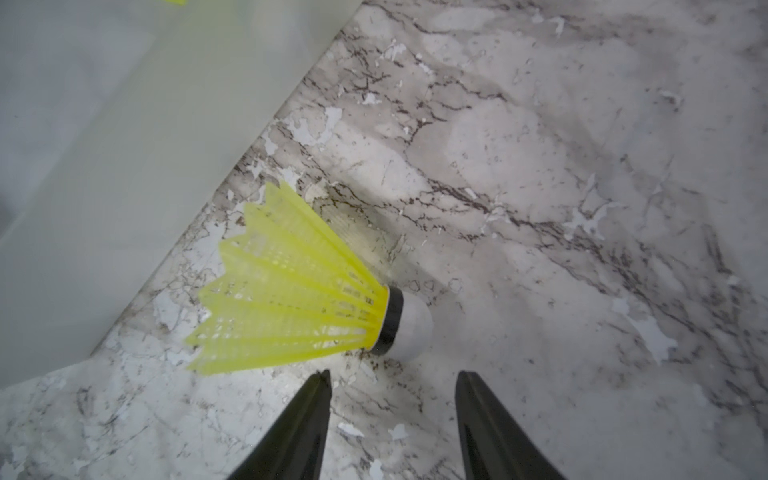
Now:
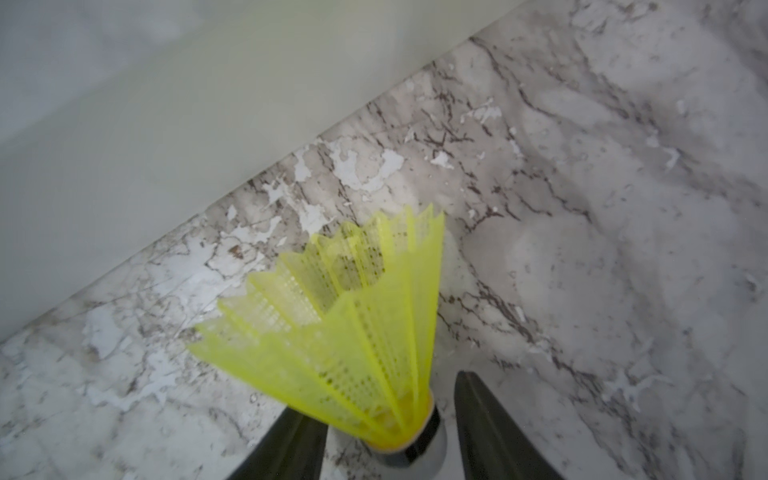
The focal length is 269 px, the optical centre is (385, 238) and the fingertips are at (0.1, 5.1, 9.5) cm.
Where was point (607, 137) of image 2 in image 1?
[497, 30]
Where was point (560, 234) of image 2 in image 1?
[483, 119]
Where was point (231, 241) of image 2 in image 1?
[235, 215]
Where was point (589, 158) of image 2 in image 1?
[488, 52]
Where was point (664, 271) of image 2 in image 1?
[584, 115]
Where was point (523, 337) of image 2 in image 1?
[479, 210]
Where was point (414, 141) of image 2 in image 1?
[345, 93]
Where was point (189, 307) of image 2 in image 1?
[219, 273]
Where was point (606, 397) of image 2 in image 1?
[569, 236]
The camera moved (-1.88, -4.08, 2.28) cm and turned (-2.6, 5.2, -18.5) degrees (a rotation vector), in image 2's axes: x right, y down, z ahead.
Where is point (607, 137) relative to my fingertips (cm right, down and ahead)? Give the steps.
Same point in image 1: (497, 30)
Lens distortion: small, but non-square pixels can throw off triangulation
Depth by eye ≈ 10.6 cm
Right of the camera ≈ 8.8 cm
Down from the camera ≈ -3.7 cm
Offset = (right, down, depth) − fingertips = (8.8, -3.7, 10.6) − (0.1, 5.1, 9.5) = (8.7, -8.8, 1.1) cm
Is that point where the fingertips would close? no
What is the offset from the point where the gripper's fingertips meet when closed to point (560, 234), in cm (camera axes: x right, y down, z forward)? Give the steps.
Same point in image 1: (483, 119)
Lens distortion: small, but non-square pixels can throw off triangulation
Depth by eye ≈ 10.5 cm
Right of the camera = (x − centre x) × depth ÷ focal length = (560 − 385) × 10.5 ÷ 269 = 6.8 cm
Down from the camera = (y − centre y) × depth ÷ focal length = (234 − 238) × 10.5 ÷ 269 = -0.2 cm
Offset = (right, down, depth) − fingertips = (6.8, -0.2, 10.5) − (0.1, 5.1, 9.5) = (6.7, -5.3, 1.0) cm
Is that point where the fingertips would close? no
